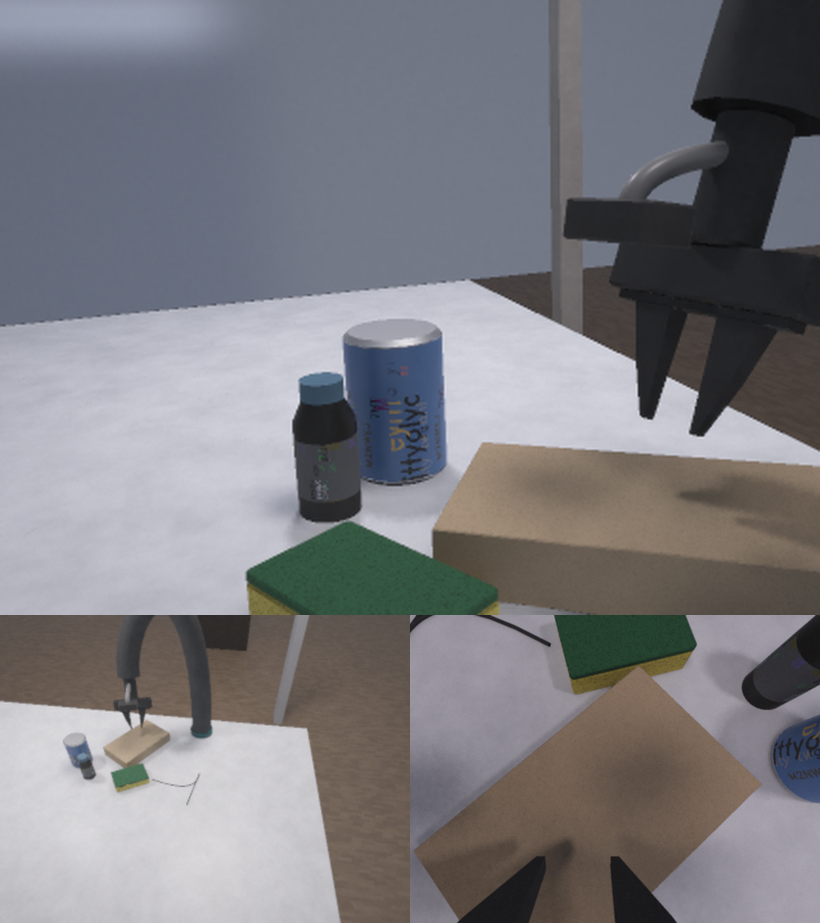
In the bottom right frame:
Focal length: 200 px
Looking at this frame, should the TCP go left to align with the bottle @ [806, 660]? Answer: no
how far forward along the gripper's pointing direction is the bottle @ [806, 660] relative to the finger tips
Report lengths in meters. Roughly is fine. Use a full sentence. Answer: The remaining forward travel before the fingers are even with the bottle @ [806, 660] is 0.07m.
